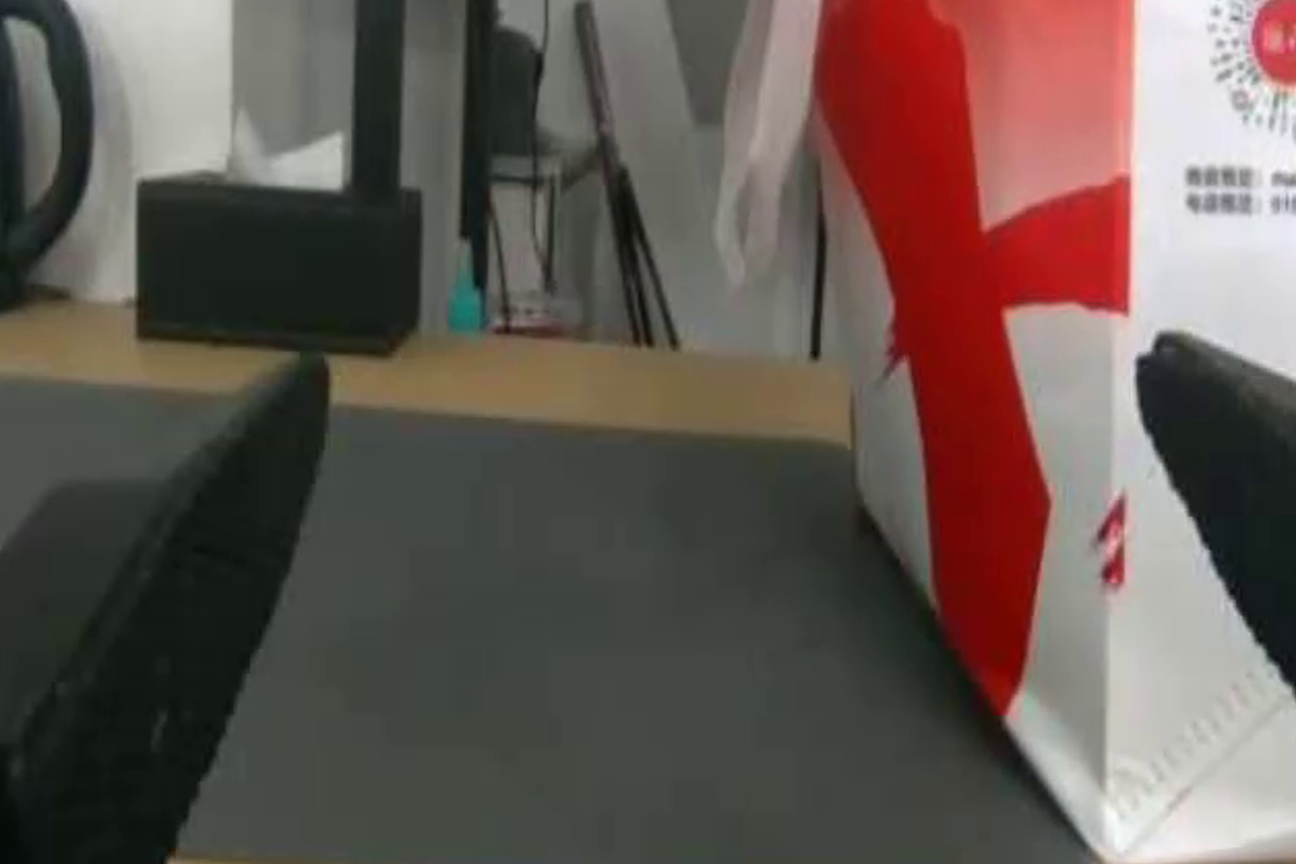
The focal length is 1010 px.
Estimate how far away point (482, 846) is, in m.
0.30
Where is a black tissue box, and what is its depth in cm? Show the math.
Position in the image: (257, 265)
Endpoints: (137, 253), (421, 273)
Span in the image = √((421 − 137)² + (273 − 253)²) = 285 px
Physical span ≈ 21.8 cm
Distance from the camera = focal length × physical span ÷ span in the image = 1010 × 21.8 ÷ 285 = 77.3 cm
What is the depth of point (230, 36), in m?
0.89
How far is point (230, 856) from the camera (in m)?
0.28
